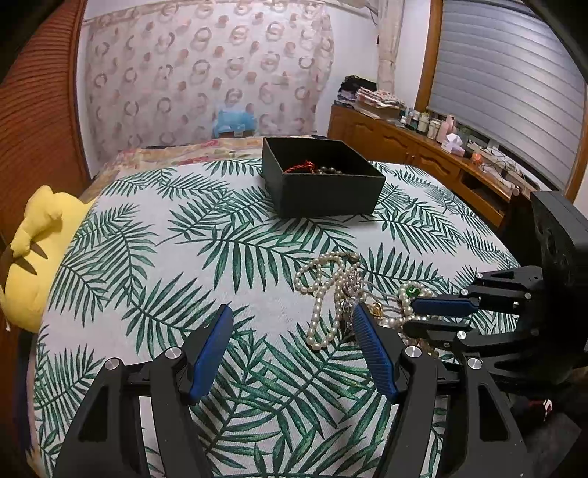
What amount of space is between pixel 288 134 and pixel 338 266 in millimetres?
2144

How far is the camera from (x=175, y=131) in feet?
5.32

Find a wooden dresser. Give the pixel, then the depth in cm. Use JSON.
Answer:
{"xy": [422, 154], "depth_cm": 121.4}

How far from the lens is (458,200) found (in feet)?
1.25

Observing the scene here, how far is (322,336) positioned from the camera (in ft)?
0.52

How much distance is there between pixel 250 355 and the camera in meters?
0.14

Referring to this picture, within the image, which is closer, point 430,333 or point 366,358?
point 366,358

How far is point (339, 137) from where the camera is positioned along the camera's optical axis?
6.630 ft

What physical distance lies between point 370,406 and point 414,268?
156 mm

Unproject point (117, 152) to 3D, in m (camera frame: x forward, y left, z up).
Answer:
(1.466, 1.636, 0.907)

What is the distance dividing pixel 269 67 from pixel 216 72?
0.47 meters

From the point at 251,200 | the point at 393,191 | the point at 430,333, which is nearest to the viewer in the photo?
the point at 430,333

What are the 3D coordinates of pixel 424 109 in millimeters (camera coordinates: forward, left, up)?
(1462, -1152, 1244)

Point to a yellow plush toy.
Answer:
(37, 253)

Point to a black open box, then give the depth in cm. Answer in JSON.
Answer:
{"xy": [319, 176], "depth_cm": 22.2}

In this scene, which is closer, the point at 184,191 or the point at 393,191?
the point at 184,191

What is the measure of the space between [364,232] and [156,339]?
23.5 cm

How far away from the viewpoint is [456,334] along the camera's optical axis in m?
0.12

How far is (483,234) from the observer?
1.005ft

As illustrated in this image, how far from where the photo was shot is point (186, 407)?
2.12 inches
